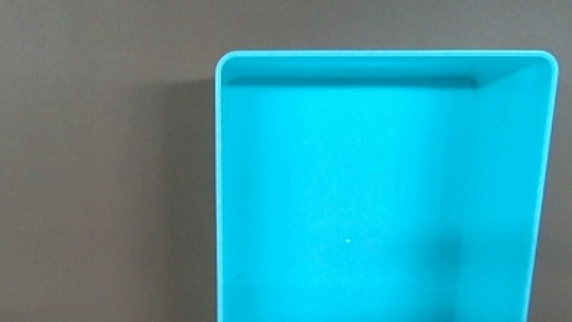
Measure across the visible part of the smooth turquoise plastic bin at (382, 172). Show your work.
True size ~ 25.4 cm
Edge pixels: (218, 256), (533, 256)
Apparent size = 533 - 218 = 315 px
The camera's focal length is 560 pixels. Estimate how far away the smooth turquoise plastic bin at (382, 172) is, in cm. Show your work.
Depth = focal length * true size / apparent size = 560 * 25.4 / 315 = 45.2 cm
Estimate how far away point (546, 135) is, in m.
0.393
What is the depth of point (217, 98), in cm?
38.3
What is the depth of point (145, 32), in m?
0.470
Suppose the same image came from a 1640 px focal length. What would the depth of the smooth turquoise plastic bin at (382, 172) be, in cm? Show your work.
Depth = focal length * true size / apparent size = 1640 * 25.4 / 315 = 132.2 cm
